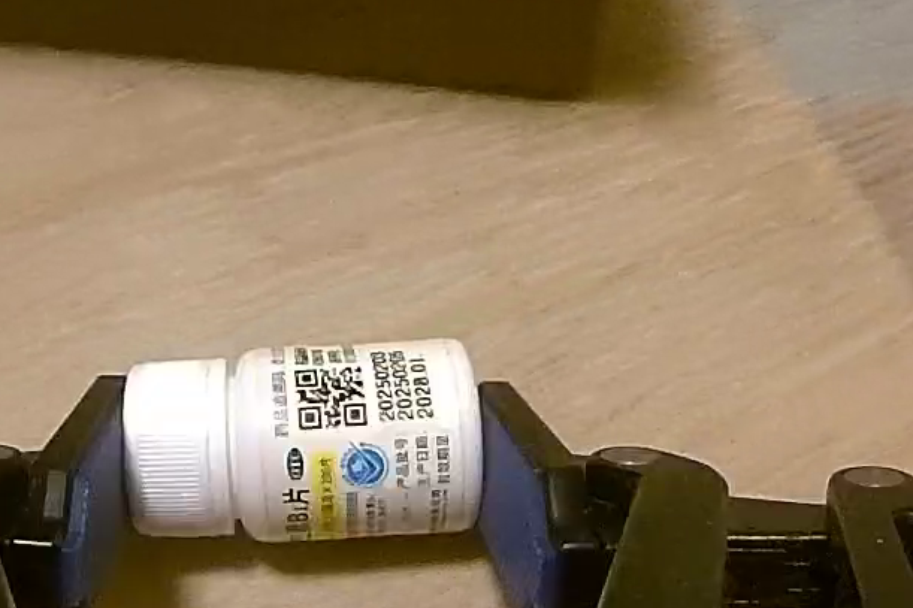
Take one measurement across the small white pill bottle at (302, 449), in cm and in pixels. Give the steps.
True span: about 2.3 cm
Endpoints: (297, 347), (308, 540)
Apparent span = sqrt((308 - 297)^2 + (540 - 347)^2) = 193 px
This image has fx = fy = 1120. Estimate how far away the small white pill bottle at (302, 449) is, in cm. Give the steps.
Depth = focal length * true span / apparent span = 1120 * 2.3 / 193 = 13.3 cm
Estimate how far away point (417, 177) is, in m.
0.204
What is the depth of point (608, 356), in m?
0.175
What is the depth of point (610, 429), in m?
0.166
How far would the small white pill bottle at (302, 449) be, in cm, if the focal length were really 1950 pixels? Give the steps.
Depth = focal length * true span / apparent span = 1950 * 2.3 / 193 = 23.2 cm
